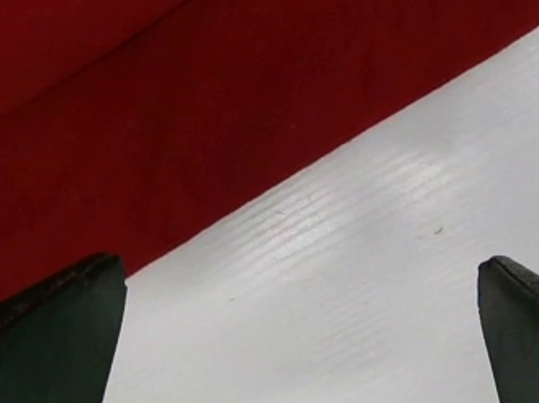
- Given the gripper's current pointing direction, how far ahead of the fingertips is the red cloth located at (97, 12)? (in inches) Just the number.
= 3.1
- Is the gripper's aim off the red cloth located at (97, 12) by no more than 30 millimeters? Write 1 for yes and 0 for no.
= 0
